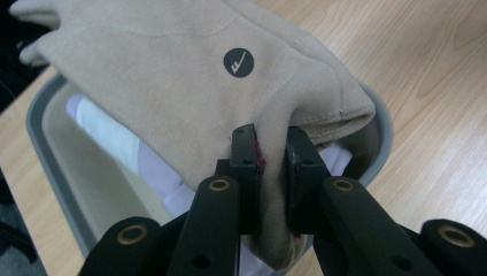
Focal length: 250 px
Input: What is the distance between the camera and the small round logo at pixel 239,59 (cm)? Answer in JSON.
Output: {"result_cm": 13.4}
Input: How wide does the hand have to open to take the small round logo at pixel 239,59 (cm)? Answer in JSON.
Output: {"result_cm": 1.5}
